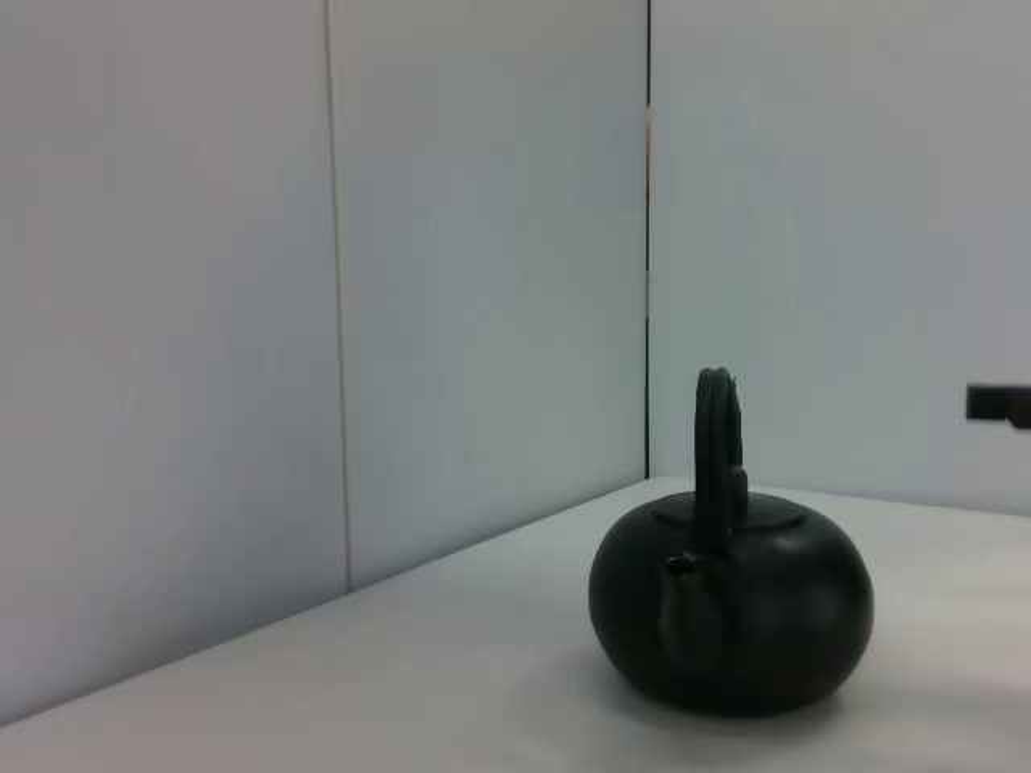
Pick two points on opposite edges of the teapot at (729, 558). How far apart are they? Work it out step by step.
Physical size ~ 11.5 cm
Edge pixels: (604, 650), (802, 506)
Size in the image = sqrt((802 - 604)**2 + (650 - 506)**2) = 245 px
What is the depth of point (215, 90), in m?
0.536
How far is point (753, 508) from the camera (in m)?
0.462
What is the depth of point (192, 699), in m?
0.491
